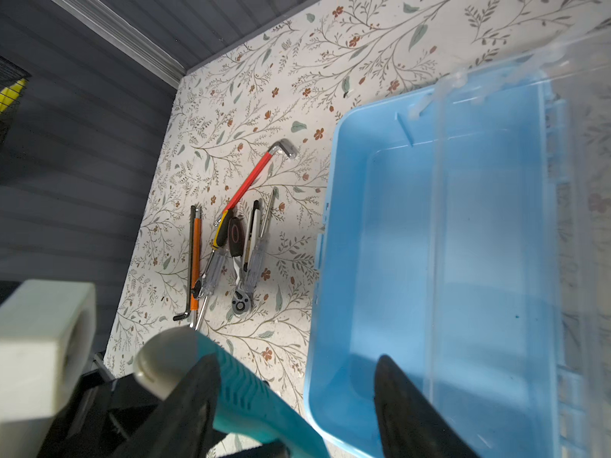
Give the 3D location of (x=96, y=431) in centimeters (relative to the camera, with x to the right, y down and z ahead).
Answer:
(-9.5, 8.6, 11.5)

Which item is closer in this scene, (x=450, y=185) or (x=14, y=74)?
(x=450, y=185)

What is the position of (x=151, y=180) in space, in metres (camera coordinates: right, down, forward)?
(-0.427, -0.125, 0.692)

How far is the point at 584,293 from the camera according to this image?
190mm

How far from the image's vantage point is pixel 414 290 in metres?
0.249

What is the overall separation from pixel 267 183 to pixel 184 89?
0.461 metres

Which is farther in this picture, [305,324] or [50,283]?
[305,324]

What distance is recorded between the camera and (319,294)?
0.227 meters

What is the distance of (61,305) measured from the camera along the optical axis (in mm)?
81

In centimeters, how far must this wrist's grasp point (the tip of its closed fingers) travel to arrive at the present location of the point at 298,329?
23.0

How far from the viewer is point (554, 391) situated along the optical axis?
0.138 meters

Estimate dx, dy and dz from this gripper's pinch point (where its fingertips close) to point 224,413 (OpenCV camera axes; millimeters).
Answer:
(-25, 16, 0)

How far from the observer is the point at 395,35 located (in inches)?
12.80

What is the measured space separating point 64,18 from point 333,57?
2.048 ft

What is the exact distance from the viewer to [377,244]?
27.9 centimetres

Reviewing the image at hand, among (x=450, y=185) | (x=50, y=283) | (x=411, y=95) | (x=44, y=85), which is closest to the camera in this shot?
(x=50, y=283)

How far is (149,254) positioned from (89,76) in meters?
0.417

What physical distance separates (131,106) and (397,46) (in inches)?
26.01

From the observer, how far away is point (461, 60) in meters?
0.272

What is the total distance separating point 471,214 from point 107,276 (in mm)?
763

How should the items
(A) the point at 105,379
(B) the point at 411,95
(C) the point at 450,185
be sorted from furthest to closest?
(C) the point at 450,185 > (B) the point at 411,95 > (A) the point at 105,379

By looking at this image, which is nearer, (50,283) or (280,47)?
(50,283)

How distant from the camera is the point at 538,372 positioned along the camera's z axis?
0.628 ft

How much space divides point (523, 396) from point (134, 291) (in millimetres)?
669

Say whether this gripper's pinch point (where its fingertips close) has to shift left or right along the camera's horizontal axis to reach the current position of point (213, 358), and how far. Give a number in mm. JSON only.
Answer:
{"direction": "left", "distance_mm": 26}

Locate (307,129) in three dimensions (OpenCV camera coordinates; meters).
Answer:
(0.001, -0.139, 0.379)

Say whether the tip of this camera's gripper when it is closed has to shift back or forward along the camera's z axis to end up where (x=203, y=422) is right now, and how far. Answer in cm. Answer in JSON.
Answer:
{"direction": "back", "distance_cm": 2.1}
